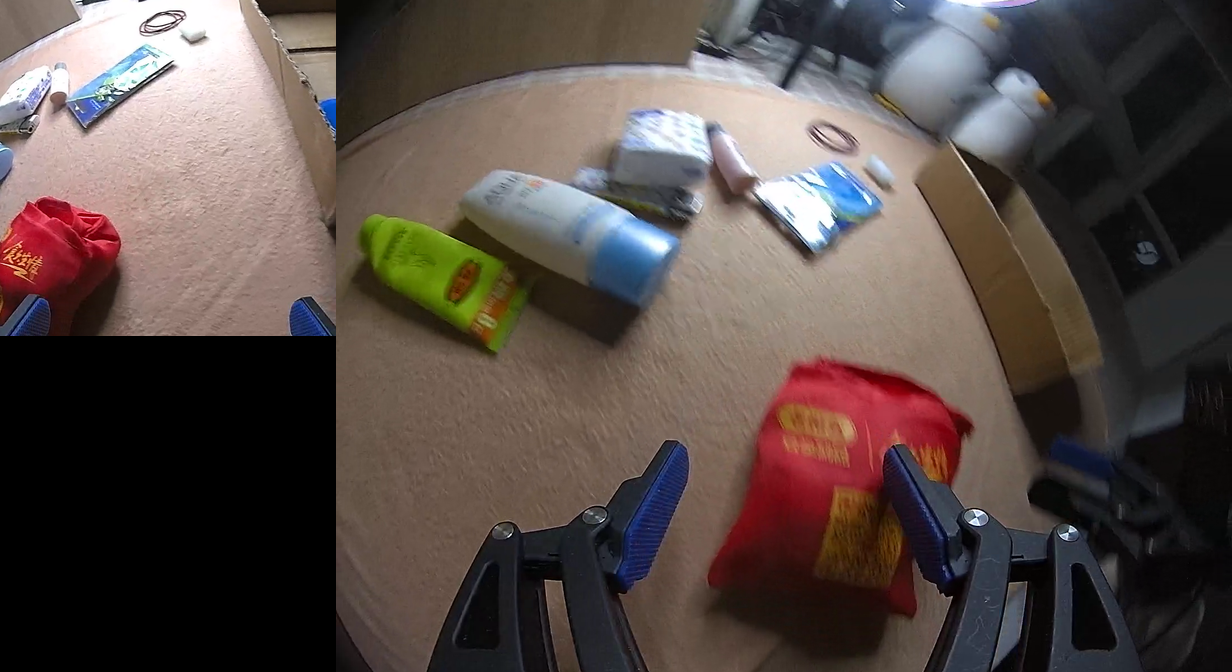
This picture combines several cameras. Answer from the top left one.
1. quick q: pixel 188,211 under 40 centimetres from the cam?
Yes.
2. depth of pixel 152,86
Approx. 26.4 centimetres.
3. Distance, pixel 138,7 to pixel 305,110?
Approx. 33.1 centimetres.
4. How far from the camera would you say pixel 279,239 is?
Approx. 15.9 centimetres.
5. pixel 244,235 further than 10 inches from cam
No.
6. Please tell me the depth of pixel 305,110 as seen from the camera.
Approx. 14.7 centimetres.
